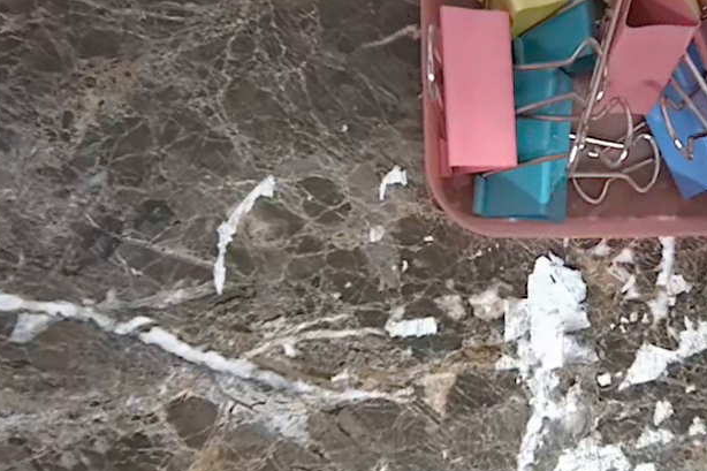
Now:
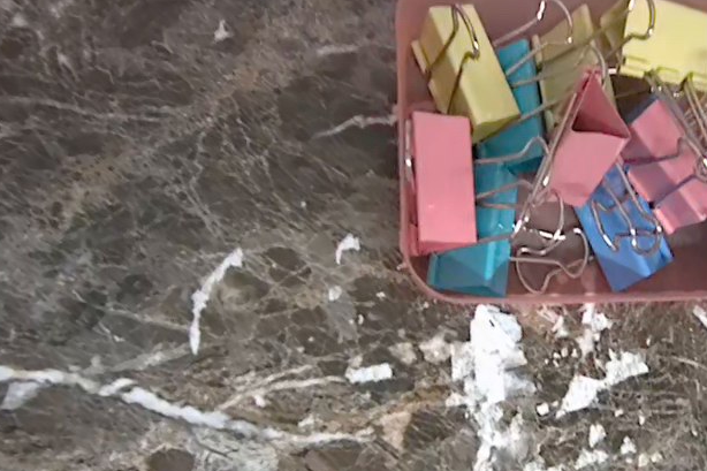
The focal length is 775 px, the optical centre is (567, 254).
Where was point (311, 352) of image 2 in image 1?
[348, 300]
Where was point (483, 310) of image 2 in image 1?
[544, 262]
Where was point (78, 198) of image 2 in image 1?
[92, 108]
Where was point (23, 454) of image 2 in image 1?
[34, 392]
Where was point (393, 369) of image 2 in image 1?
[438, 323]
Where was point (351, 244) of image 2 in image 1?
[397, 178]
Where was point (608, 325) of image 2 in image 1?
[686, 288]
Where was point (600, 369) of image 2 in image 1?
[673, 338]
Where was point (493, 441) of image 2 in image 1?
[546, 411]
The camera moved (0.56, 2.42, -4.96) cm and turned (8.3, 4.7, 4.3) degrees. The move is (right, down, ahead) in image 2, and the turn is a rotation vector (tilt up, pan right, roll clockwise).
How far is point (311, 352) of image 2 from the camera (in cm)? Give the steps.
Match in image 1: (348, 300)
Lens distortion: small
Without the rotation = (348, 300) rotated by (-8.3, -4.7, -4.3) degrees = (281, 437)
Shift in y = 437 - 352 = 85 px
Pixels from centre = 437 - 254 = 183 px
Depth = (focal length · move down - pixels from centre · move ahead) / shift = (775 · 2.42 - 183 · (-4.96)) / 85 = (1875.5 - (-907.68)) / 85 = 2783.18 / 85 = 32.7 cm
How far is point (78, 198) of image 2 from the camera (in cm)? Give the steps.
Match in image 1: (92, 108)
Lens distortion: small, but non-square pixels can throw off triangulation
Estimated depth ≈ 30.4 cm
